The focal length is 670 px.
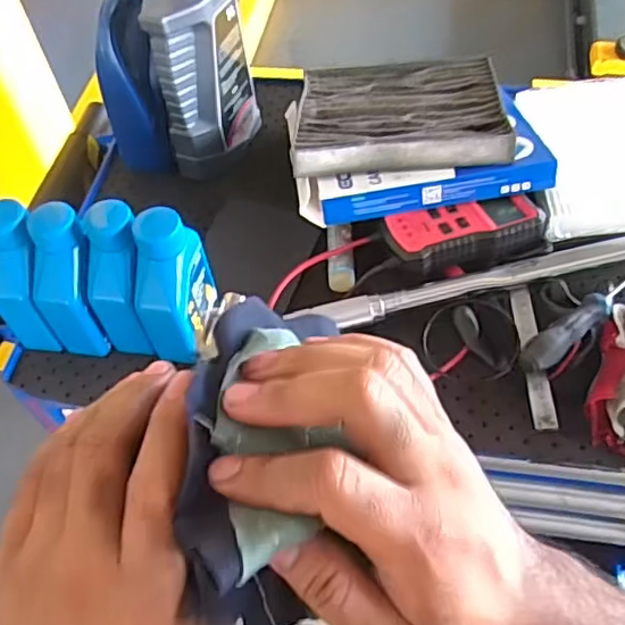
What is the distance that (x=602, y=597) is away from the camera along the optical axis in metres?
0.276

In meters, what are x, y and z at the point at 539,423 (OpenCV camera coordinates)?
(0.185, 0.090, 0.543)

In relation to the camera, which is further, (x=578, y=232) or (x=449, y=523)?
(x=578, y=232)

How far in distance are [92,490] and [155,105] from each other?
57.6 centimetres

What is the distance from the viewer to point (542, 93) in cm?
79.0

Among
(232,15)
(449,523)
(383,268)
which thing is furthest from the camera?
(232,15)

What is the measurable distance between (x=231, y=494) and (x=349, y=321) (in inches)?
15.45

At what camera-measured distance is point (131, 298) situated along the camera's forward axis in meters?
0.570

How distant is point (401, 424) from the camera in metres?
0.223

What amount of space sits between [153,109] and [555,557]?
0.620 metres

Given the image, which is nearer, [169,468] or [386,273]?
[169,468]

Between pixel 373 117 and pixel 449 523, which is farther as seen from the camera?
pixel 373 117

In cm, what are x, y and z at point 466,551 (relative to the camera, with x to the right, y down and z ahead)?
(5.3, 8.2, 22.8)

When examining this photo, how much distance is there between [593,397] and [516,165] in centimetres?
23.1

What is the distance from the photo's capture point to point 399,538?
215mm

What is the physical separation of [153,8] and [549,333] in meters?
0.477

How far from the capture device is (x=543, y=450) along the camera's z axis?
0.549 metres

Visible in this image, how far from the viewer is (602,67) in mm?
2098

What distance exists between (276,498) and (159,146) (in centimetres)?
61.5

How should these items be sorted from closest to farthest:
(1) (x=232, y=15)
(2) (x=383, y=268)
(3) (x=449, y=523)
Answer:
1. (3) (x=449, y=523)
2. (2) (x=383, y=268)
3. (1) (x=232, y=15)

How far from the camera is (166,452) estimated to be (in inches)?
9.17

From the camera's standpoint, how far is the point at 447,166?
639 mm

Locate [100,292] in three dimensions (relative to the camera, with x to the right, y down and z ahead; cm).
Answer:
(-18.2, -1.7, 57.6)
